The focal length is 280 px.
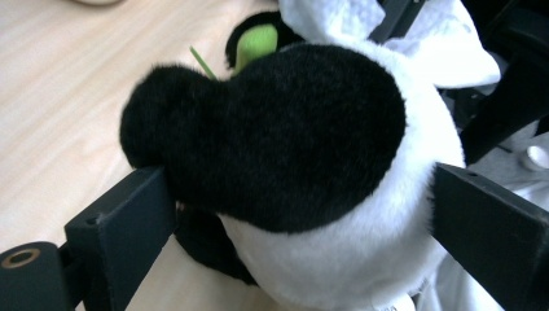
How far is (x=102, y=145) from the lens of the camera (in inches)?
7.97

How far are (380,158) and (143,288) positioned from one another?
0.159 meters

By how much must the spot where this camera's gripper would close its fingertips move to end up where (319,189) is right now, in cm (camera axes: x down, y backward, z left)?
(0.3, 2.5, -0.4)

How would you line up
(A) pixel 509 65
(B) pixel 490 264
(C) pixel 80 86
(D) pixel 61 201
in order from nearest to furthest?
(B) pixel 490 264 < (D) pixel 61 201 < (C) pixel 80 86 < (A) pixel 509 65

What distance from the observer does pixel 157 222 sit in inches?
3.23

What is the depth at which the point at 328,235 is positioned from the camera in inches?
3.76

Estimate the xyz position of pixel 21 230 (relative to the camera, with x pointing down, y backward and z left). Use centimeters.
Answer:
(4.5, -16.8, 15.2)

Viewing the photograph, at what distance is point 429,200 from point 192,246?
141 millimetres

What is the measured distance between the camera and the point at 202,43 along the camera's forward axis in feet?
0.881

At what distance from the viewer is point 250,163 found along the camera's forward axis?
9.3 centimetres

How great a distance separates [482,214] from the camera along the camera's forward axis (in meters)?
0.070

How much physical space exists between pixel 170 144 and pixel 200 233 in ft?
0.356

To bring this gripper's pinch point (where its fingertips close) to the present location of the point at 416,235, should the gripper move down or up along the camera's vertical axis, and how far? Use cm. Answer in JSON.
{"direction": "down", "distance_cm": 1.9}

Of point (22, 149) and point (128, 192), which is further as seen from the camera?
point (22, 149)

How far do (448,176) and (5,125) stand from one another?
10.37 inches

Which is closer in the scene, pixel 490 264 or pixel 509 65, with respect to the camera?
pixel 490 264

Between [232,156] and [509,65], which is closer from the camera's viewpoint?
[232,156]

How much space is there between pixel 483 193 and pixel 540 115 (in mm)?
492

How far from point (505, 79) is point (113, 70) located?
506 mm

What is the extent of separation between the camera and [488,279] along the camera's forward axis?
2.68 inches

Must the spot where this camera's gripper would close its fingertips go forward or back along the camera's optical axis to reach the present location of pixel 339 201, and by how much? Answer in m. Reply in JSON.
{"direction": "back", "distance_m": 0.024}

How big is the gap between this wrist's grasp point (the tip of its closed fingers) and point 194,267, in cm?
11.1

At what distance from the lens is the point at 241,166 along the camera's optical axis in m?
0.093

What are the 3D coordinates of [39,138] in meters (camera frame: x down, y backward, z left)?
(-0.012, -0.195, 0.164)

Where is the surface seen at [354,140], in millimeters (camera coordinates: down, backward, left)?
(-5, -89, -25)

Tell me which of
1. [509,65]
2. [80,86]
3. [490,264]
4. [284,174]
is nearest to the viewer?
[490,264]

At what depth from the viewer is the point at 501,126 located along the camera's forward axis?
1.476 feet
